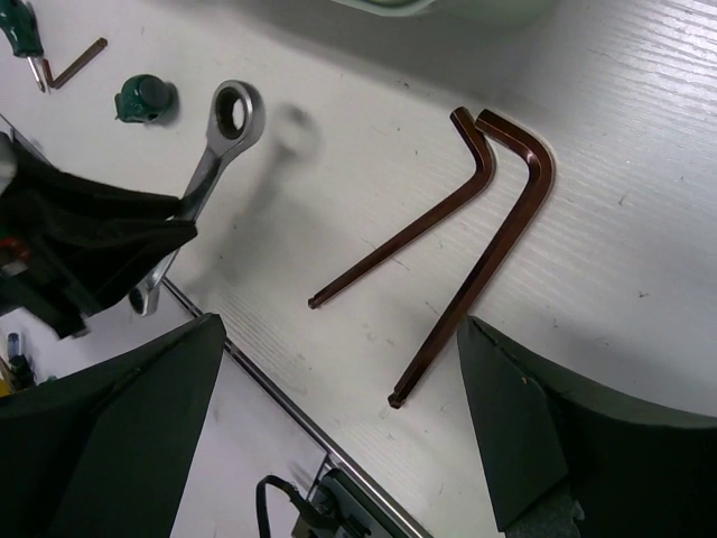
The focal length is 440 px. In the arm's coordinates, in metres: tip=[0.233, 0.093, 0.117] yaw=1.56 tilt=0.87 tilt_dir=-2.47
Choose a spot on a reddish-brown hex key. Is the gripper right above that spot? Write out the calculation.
Reddish-brown hex key: at (541, 170)
Where the gripper would land: (469, 267)
Offset right in the picture ≈ 0.033 m
Offset up in the picture ≈ 0.050 m
Picture right, in the arm's axes = (cos(yaw), sin(yaw)) = (cos(1.56), sin(1.56)) = (0.011, 1.000)
Picture up, in the arm's axes = (-sin(yaw), cos(yaw)) = (-1.000, 0.011)
Move = offset right × picture right + offset up × picture up = 0.033 × (0.011, 1.000) + 0.050 × (-1.000, 0.011) = (-0.050, 0.034) m
New position = tip + move = (0.233, 0.093) + (-0.050, 0.034) = (0.183, 0.127) m
Length of the move = √((-0.050)² + 0.034²) = 0.060 m
Lined up (within 0.02 m)? 0.060 ≥ 0.02, so no
